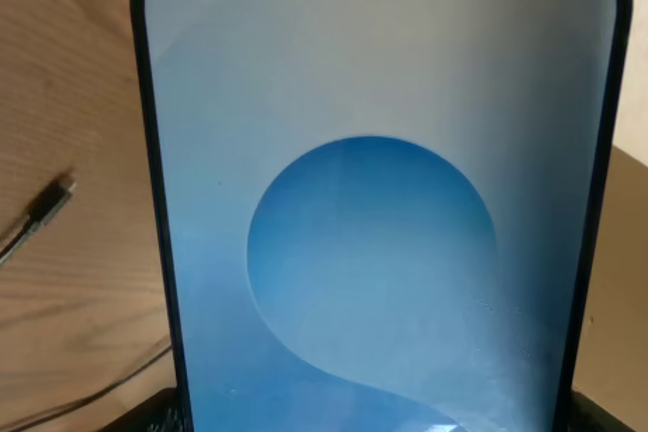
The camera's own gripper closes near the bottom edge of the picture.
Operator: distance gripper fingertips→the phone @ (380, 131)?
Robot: 0.058 meters
